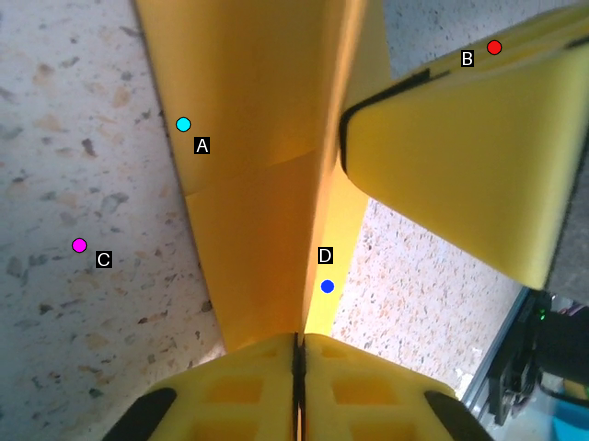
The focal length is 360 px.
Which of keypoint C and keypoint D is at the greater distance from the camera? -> I think keypoint D.
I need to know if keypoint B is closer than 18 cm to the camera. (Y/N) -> Y
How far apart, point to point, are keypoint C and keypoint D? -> Around 8.2 cm, point to point.
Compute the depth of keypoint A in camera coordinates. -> Looks like 8.2 cm.
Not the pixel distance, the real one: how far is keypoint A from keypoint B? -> 6.9 cm or so.
